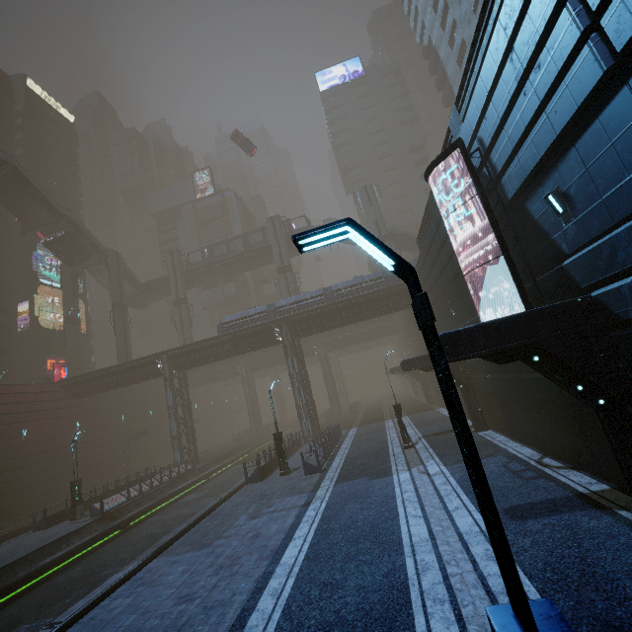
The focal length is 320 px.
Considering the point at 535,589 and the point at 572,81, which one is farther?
the point at 572,81

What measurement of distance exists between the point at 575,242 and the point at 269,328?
2676 cm

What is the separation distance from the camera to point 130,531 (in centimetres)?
1939

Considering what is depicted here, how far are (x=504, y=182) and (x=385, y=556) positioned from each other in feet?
35.6

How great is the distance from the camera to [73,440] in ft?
73.6

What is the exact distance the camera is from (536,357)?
7.32m

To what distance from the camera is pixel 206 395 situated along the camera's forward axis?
63906 millimetres

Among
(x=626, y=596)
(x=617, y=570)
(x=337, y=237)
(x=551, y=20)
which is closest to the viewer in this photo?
(x=337, y=237)

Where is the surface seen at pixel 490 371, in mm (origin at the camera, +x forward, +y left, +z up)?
(15016, -8282, -2651)

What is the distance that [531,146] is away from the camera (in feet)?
25.5

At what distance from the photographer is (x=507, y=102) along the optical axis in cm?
824

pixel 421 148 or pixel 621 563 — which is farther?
pixel 421 148

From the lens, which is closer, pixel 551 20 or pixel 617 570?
pixel 617 570

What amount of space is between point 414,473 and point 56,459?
37.7 meters

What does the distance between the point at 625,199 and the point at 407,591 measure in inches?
347

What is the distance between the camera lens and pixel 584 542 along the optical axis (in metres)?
6.64

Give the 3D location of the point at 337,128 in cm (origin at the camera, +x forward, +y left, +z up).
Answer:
(6406, -430, 3794)

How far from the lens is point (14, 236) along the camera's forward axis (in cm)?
4809

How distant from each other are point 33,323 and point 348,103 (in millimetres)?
67494

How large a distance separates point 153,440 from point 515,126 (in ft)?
176

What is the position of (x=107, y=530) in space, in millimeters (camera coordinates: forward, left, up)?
(18406, 12165, -12510)

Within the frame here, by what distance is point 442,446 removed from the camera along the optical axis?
1678 centimetres

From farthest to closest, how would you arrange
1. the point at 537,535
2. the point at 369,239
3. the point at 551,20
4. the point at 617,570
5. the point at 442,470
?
the point at 442,470 > the point at 537,535 > the point at 551,20 > the point at 617,570 > the point at 369,239
